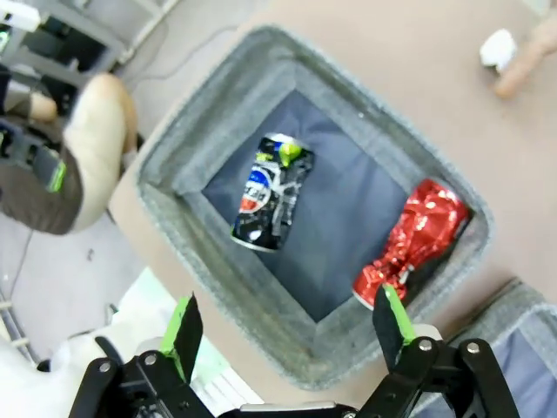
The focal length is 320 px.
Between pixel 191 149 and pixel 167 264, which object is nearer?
pixel 191 149

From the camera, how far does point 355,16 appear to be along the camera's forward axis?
320 mm

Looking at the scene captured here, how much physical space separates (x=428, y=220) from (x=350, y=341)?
143 mm

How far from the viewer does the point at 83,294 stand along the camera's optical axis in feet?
5.62

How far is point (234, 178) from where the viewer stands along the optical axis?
358 millimetres

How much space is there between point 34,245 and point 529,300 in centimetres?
271.7

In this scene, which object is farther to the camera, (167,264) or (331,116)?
(167,264)

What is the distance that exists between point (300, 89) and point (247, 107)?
6.4cm

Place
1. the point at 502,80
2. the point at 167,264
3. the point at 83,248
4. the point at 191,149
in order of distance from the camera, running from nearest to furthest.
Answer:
1. the point at 502,80
2. the point at 191,149
3. the point at 167,264
4. the point at 83,248

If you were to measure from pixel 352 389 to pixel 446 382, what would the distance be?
27.1 cm

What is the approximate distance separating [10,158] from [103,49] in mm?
1666

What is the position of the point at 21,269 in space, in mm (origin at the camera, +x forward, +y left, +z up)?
(2018, 2137, -437)

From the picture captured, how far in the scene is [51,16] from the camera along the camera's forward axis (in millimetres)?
1079

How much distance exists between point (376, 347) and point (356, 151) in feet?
0.62

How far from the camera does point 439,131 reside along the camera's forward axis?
0.29 m

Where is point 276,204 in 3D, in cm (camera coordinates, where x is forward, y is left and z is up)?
(31.0, 0.1, 1.3)

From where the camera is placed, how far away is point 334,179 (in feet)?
1.06

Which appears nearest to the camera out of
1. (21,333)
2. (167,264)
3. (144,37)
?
(167,264)

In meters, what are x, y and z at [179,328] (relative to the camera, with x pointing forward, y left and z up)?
(0.111, 0.037, -0.042)

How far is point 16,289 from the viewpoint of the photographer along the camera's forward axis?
2.04 meters

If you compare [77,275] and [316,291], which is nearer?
[316,291]

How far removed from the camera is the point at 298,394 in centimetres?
33.6

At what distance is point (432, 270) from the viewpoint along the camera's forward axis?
0.27 meters
